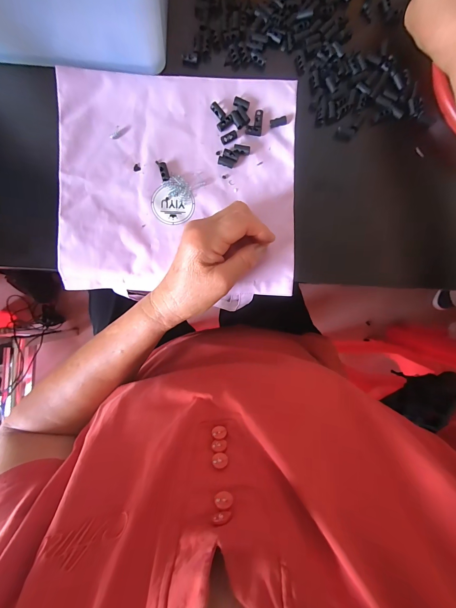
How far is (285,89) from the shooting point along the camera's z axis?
303 millimetres

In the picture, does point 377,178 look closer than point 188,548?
No

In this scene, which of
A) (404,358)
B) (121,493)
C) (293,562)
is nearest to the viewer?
(293,562)

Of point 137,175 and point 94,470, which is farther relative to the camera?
point 137,175

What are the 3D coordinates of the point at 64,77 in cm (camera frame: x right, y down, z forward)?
(-17.7, -24.6, 29.1)

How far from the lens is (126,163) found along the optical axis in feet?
0.99

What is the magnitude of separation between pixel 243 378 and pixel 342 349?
0.99 metres

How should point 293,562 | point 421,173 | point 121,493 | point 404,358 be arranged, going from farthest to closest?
point 404,358, point 421,173, point 121,493, point 293,562

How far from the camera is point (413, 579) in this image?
134 mm

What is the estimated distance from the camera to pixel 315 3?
1.001ft

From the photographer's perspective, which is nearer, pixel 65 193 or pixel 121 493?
pixel 121 493

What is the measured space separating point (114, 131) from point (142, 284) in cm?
17.4

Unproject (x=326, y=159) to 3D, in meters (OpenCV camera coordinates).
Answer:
(0.138, -0.201, 0.374)

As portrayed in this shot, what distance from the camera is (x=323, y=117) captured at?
0.31 meters

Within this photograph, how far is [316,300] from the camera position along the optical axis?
1139mm

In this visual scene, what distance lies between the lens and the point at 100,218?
0.30 metres

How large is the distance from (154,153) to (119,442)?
296 millimetres

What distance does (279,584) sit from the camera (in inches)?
5.49

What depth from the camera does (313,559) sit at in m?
0.14

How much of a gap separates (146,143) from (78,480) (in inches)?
12.96

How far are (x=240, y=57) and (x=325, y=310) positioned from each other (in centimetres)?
97.5

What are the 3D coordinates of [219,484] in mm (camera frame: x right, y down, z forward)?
(-6, 127, 188)

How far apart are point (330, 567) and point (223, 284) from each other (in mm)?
196
